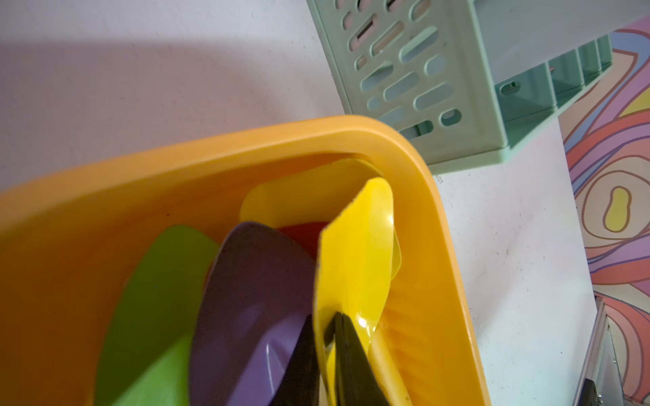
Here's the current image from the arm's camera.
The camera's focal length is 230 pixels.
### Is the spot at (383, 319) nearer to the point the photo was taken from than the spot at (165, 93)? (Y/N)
N

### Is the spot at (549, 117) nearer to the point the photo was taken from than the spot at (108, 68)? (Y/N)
N

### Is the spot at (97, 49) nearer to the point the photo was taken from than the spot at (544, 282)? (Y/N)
Y

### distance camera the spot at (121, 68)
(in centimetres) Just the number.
10.2

